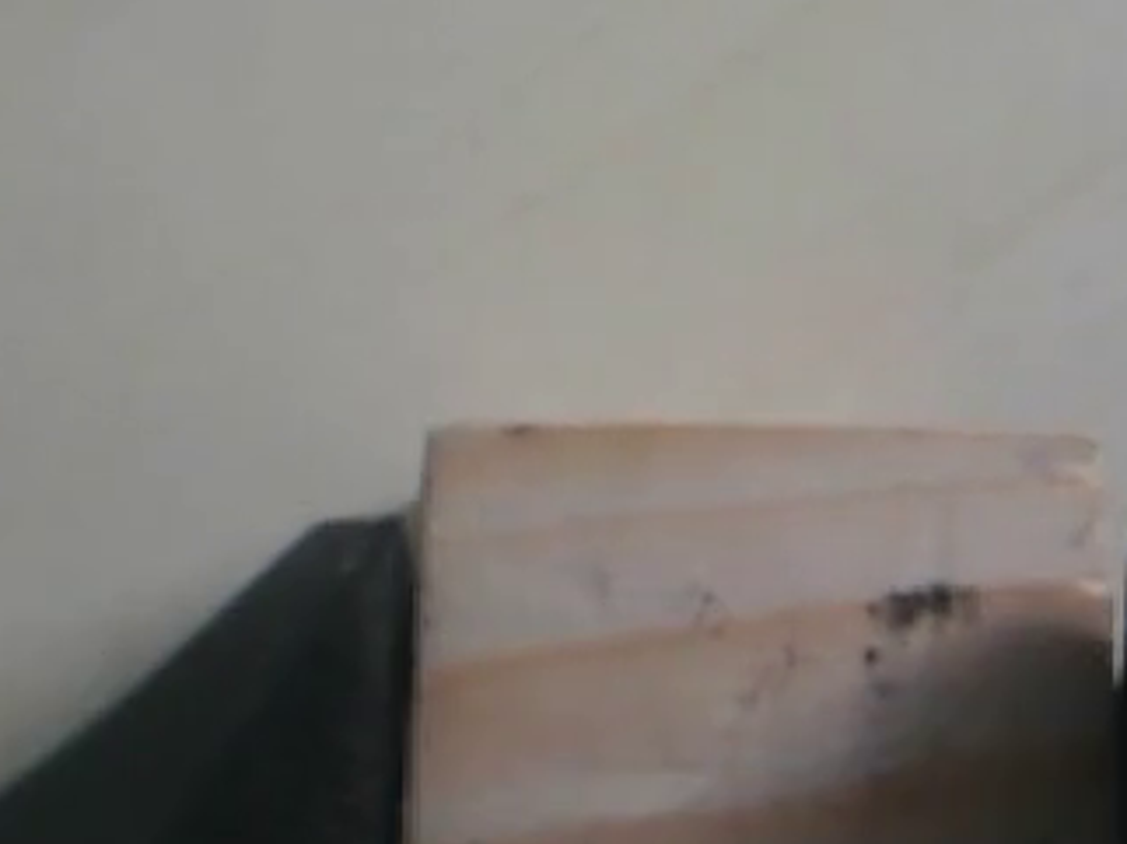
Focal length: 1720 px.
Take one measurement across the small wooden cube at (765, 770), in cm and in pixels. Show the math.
True size ≈ 3.6 cm
Edge pixels: (411, 770), (1114, 770)
Apparent size = 1114 - 411 = 703 px
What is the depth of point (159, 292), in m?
0.165
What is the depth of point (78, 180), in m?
0.166
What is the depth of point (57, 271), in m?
0.164
